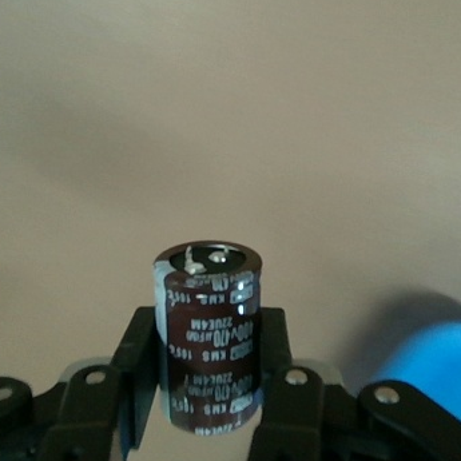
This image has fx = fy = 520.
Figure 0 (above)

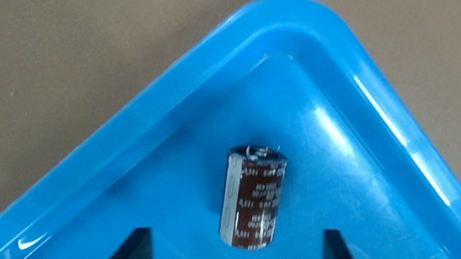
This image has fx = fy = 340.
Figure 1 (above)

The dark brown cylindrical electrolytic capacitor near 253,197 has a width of 2.7 cm.
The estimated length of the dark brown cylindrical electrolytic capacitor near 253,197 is 5.2 cm.
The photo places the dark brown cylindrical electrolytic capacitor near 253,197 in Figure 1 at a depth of 15.8 cm.
